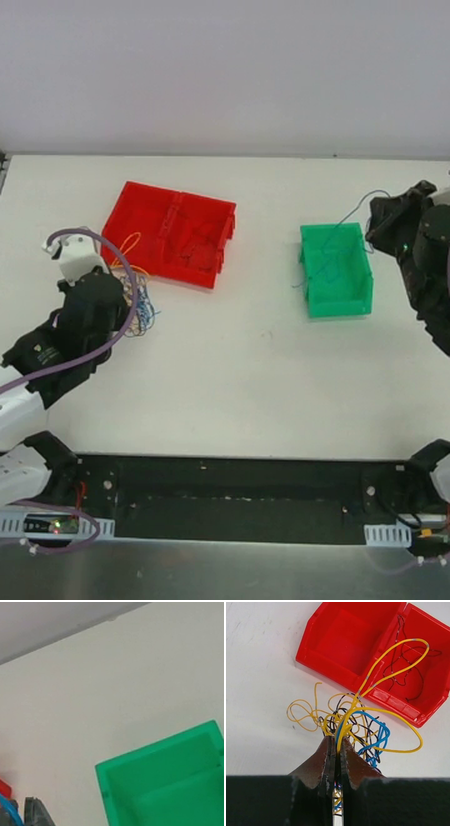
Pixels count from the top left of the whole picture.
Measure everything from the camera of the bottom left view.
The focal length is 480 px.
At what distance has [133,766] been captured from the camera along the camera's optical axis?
472 millimetres

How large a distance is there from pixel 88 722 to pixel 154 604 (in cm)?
18.6

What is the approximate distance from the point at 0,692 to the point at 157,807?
0.31 metres

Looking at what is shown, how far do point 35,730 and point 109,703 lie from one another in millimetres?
106

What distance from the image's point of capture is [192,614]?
634mm

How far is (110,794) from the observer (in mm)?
450

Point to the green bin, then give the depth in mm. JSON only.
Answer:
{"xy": [188, 814], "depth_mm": 498}

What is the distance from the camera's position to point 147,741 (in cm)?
56.2

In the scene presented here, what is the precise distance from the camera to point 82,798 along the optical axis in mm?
551

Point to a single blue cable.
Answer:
(8, 806)

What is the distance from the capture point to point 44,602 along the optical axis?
665 mm

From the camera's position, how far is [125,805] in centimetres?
48.6

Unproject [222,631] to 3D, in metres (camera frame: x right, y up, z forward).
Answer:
(0.126, 0.096, 0.604)

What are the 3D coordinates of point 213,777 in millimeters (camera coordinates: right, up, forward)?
(100, -66, 508)

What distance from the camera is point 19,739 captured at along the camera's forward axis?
0.63 metres

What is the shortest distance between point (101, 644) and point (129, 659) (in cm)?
5.3
